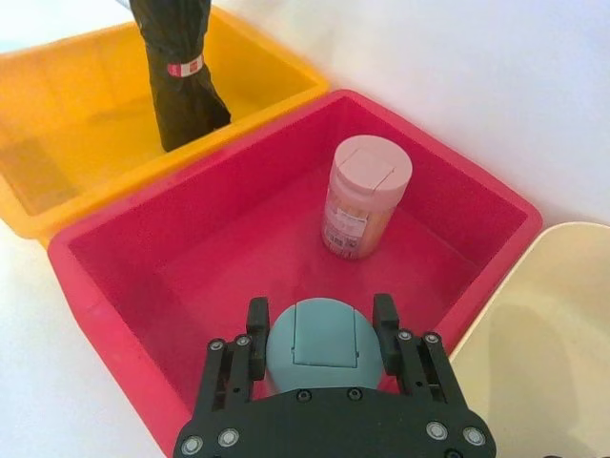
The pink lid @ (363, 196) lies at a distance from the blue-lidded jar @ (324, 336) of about 10.3cm.
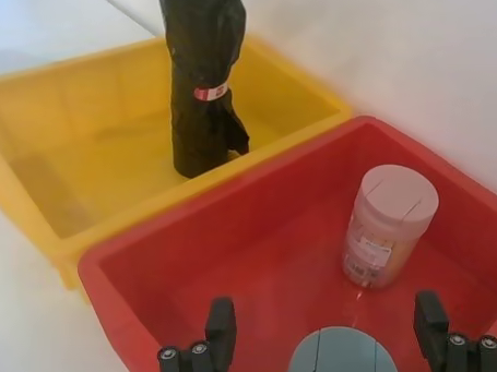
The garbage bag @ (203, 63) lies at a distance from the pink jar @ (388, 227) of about 15.7cm.
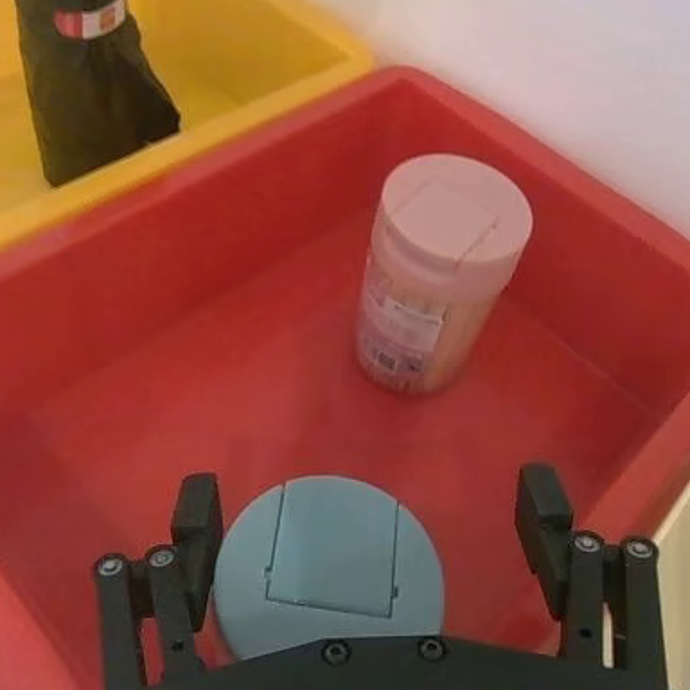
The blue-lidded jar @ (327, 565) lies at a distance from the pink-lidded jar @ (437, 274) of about 10.2cm.
